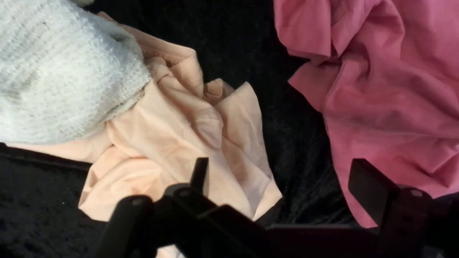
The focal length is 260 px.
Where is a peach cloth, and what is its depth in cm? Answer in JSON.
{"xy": [193, 120], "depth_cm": 21.1}
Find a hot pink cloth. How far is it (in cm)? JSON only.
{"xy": [377, 80], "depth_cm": 20.5}
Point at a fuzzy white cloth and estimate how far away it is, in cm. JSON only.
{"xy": [75, 74], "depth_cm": 18.5}
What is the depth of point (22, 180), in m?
0.326
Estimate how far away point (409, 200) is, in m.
0.111
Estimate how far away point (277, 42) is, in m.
0.247
